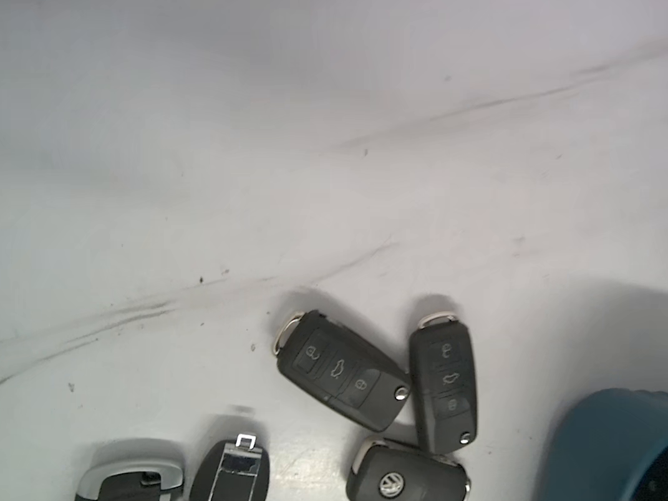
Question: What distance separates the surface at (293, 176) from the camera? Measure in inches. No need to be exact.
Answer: around 8 in

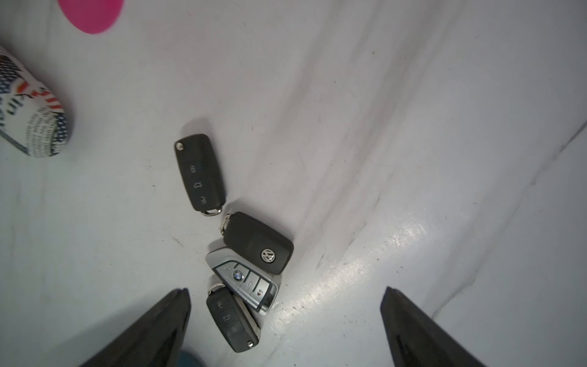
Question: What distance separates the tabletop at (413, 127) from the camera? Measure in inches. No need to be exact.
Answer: around 6 in

